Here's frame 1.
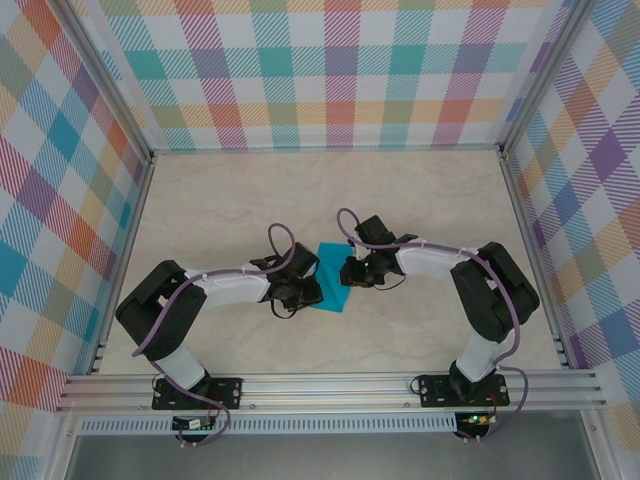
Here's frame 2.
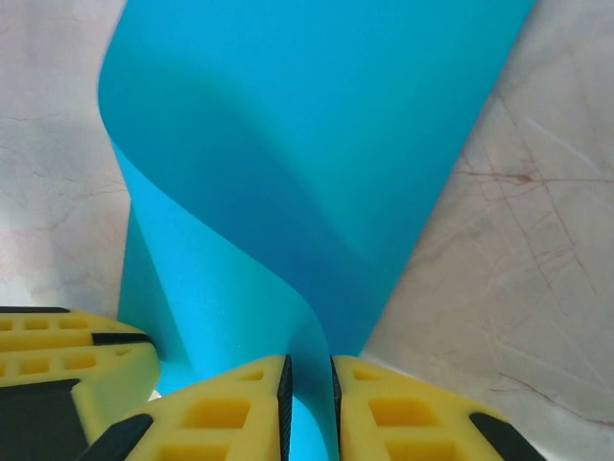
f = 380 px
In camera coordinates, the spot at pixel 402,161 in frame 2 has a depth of 0.081 m.
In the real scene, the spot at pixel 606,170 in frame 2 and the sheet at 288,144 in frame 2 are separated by 0.065 m, point to point.
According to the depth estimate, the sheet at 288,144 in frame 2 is 0.094 m from the camera.
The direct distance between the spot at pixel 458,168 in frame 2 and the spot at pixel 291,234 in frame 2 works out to 0.044 m.
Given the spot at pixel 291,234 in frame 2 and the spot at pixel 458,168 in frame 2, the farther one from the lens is the spot at pixel 291,234 in frame 2.
